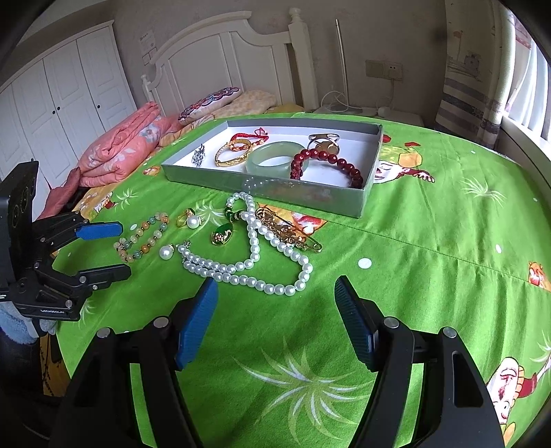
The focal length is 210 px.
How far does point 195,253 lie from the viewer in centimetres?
18.9

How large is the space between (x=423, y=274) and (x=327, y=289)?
0.075 m

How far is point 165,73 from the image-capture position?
1.171m

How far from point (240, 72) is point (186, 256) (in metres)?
1.239

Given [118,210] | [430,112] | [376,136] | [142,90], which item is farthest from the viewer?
[142,90]

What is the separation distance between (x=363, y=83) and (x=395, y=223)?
3.215 feet

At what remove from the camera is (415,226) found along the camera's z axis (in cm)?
16.0

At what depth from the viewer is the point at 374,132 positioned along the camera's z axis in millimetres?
261

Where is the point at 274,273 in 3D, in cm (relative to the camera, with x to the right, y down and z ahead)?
(-0.2, 3.5, 15.8)

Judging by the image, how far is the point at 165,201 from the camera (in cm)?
26.6

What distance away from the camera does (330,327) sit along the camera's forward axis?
12.2 cm

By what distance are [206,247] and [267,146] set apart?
0.516ft

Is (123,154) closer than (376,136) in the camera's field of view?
No

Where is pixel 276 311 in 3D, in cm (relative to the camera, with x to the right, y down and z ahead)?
(0.0, 5.6, 13.7)

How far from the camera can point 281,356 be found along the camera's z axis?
4.45 inches

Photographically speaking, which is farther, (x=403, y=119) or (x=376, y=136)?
(x=403, y=119)

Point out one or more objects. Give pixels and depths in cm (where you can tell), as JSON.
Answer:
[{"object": "pearl necklace", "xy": [255, 258]}, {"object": "grey tray", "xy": [310, 198], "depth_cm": 19.1}, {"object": "gray tray", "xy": [370, 183], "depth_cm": 17.5}]

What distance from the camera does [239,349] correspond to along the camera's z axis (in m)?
0.121
